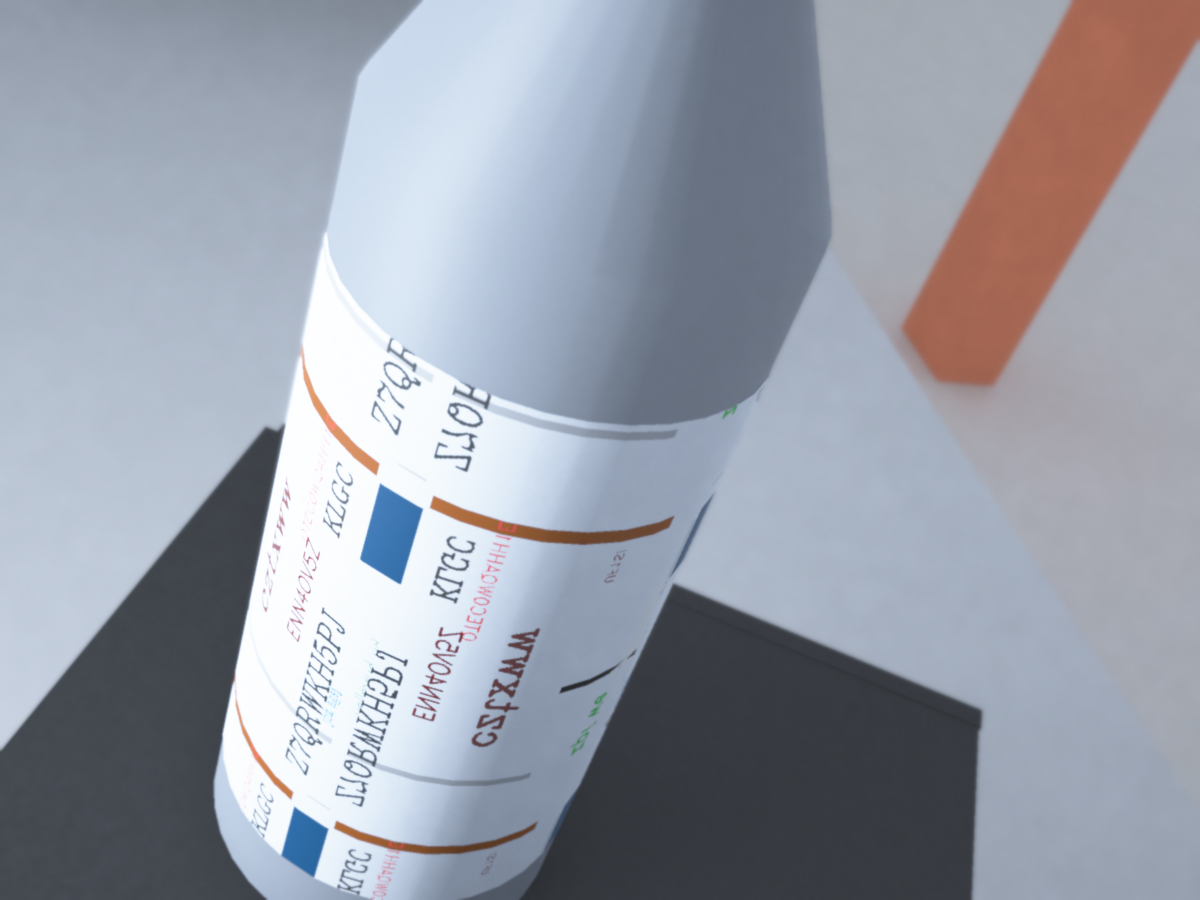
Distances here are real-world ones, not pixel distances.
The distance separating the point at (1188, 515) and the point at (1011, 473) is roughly 0.325 m.
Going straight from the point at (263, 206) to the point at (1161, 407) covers 2.011 m.
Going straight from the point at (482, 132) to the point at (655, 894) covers 0.177 m.
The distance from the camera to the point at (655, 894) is 0.286 m.
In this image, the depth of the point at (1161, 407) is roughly 2.578 m.
